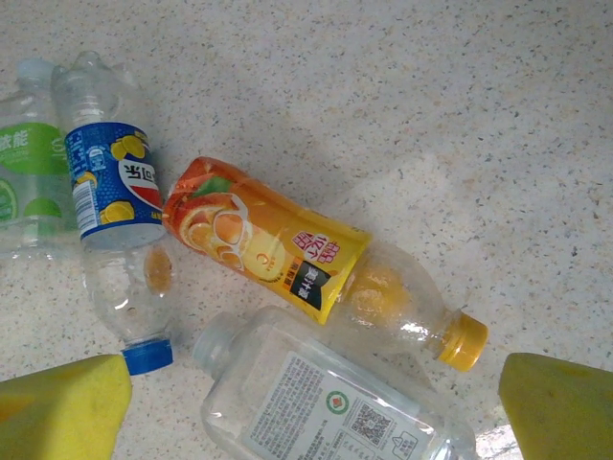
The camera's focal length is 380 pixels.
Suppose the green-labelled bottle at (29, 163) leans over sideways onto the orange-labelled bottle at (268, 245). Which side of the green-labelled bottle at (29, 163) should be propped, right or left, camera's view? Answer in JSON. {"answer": "right"}
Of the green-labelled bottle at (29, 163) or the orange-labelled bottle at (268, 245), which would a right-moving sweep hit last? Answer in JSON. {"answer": "the orange-labelled bottle"}
